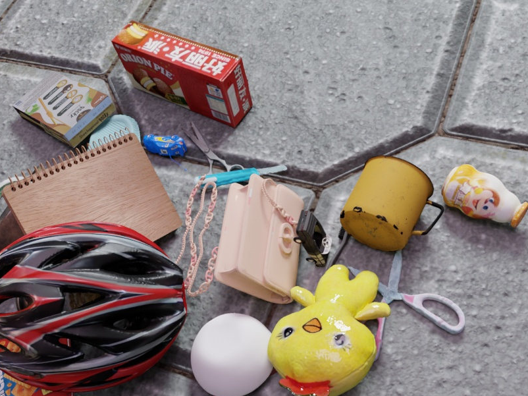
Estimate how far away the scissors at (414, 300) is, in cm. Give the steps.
Opposite edges: (400, 250), (378, 357)
True size parallel to the image plane: about 14.3 cm
Size in pixels = sqrt((400 - 378)^2 + (357 - 250)^2) = 109 px
Focal length: about 600 px
Distance from the camera = focal length * true size / size in pixels = 600 * 14.3 / 109 = 78.7 cm
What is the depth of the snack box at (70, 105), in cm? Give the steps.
Opposite edges: (12, 105), (115, 111)
True size parallel to the image plane: about 18.2 cm
Size in pixels = sqrt((115 - 12)^2 + (111 - 105)^2) = 103 px
Distance from the camera = focal length * true size / size in pixels = 600 * 18.2 / 103 = 106.0 cm
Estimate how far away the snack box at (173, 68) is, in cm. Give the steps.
Opposite edges: (112, 43), (251, 97)
True size parallel to the image plane: about 25.3 cm
Size in pixels = sqrt((251 - 112)^2 + (97 - 43)^2) = 149 px
Distance from the camera = focal length * true size / size in pixels = 600 * 25.3 / 149 = 101.9 cm
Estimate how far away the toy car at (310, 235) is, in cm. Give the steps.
Opposite edges: (299, 219), (326, 262)
True size parallel to the image plane: about 6.8 cm
Size in pixels = sqrt((326 - 299)^2 + (262 - 219)^2) = 51 px
Distance from the camera = focal length * true size / size in pixels = 600 * 6.8 / 51 = 80.0 cm
